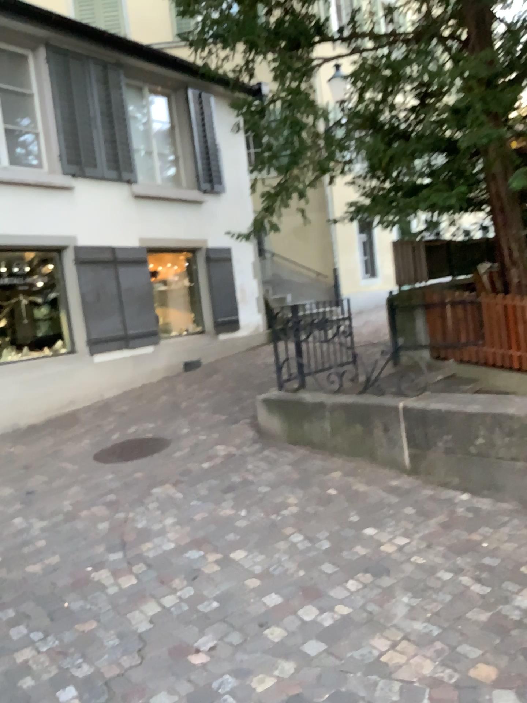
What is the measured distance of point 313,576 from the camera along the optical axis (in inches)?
118

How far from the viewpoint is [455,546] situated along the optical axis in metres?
3.20

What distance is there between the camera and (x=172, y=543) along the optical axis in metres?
3.50

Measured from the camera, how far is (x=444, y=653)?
7.72ft

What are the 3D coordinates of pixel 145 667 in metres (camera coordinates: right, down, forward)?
(-0.48, 1.32, 2.41)

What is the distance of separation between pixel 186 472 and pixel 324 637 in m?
2.39

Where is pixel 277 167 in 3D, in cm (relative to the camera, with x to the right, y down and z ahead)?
(11, -126, 423)

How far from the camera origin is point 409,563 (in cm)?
306

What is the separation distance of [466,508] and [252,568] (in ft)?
4.74

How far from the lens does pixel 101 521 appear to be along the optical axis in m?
3.92

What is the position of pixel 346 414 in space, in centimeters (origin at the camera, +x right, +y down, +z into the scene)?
(69, 58, 485)

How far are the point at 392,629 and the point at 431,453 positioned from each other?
187cm

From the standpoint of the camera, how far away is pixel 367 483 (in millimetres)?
4191

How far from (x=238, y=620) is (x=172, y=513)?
1.37 metres

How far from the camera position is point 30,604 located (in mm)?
2969

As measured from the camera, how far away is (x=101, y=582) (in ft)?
10.3
